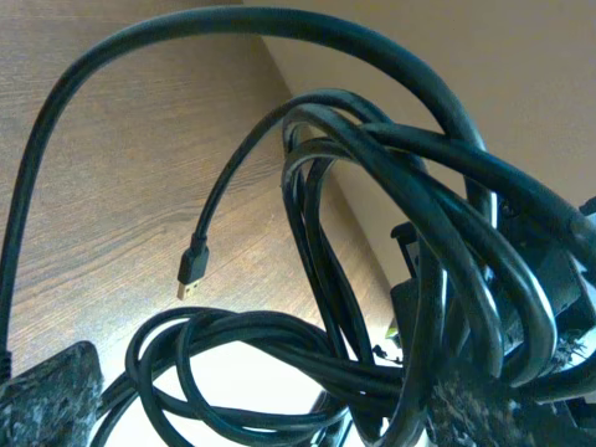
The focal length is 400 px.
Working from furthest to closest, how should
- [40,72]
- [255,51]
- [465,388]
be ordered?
[255,51] → [40,72] → [465,388]

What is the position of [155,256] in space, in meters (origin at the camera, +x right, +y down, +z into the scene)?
(-0.161, 0.037, 0.445)

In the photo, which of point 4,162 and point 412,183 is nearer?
point 412,183

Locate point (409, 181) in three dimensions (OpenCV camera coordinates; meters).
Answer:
(0.024, -0.009, 0.089)

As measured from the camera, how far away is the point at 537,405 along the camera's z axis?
69 millimetres

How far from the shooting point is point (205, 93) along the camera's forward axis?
61.4 cm

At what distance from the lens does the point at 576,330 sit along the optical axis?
0.497 ft

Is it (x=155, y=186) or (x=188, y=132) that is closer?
(x=155, y=186)

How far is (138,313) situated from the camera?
1.329 ft

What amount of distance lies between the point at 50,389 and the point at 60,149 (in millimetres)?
396

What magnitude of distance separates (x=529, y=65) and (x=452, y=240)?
0.712 metres

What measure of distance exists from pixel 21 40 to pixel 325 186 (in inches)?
21.67

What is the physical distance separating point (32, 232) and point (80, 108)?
0.158m

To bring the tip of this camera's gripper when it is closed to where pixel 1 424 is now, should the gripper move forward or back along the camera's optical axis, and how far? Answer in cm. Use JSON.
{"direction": "back", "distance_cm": 3.7}

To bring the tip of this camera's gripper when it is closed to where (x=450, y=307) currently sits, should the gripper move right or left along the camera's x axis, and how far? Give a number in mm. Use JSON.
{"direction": "right", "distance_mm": 43}

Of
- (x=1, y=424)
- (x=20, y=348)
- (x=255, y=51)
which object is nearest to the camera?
(x=1, y=424)

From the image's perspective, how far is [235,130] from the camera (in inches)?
25.20

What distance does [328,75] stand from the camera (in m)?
0.805

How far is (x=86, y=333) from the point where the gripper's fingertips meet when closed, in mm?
329

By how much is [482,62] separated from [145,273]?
62.7cm

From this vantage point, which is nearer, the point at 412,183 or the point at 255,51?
the point at 412,183

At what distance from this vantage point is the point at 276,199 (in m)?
0.667

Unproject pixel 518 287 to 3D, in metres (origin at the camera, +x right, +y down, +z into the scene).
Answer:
(0.046, 0.013, 0.087)

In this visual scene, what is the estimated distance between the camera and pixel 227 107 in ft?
2.123

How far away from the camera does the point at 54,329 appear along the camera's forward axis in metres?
0.336

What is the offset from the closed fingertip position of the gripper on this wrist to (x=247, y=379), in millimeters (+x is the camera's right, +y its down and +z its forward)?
(-55, 158, 397)

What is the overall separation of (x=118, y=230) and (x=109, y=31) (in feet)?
0.891
